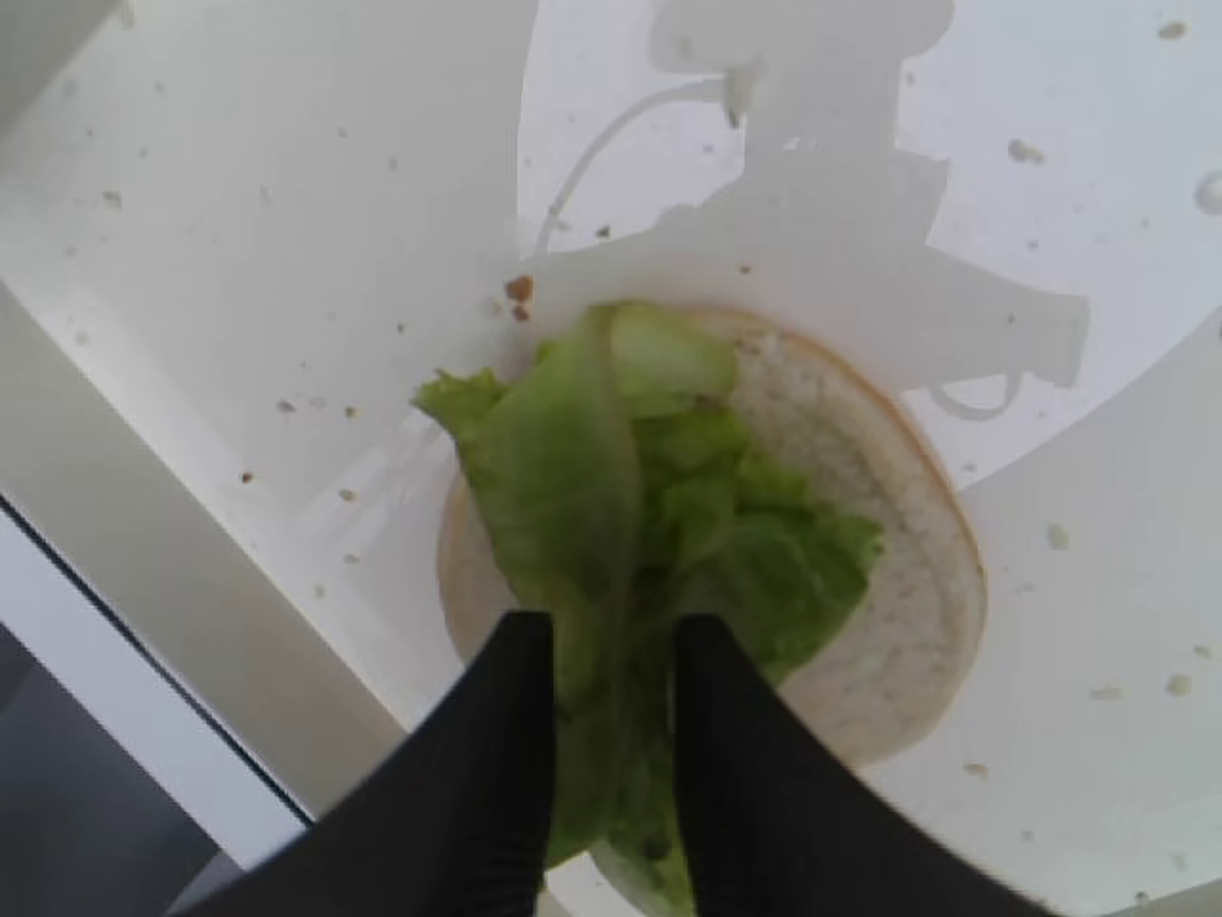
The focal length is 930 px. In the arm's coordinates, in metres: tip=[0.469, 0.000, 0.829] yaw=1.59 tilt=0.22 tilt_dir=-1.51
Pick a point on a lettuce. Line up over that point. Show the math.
Lettuce: at (640, 545)
Spot straight below the gripper: (626, 656)
Error right in the picture ≈ 0.000 m
Error up in the picture ≈ 0.014 m
Picture right, in the arm's axes = (cos(yaw), sin(yaw)) = (cos(1.59), sin(1.59)) = (-0.019, 1.000)
Picture up, in the arm's axes = (-sin(yaw), cos(yaw)) = (-1.000, -0.019)
Move = error right · picture right + error up · picture up = 0.000 · (-0.019, 1.000) + 0.014 · (-1.000, -0.019) = (-0.014, 0.000) m
Goal = tip + move = (0.469, 0.000) + (-0.014, 0.000) = (0.455, 0.000) m
Distance to move = √((-0.014)² + 0.000²) = 0.014 m
Lined up already (within 0.02 m)? 0.014 < 0.02, so yes
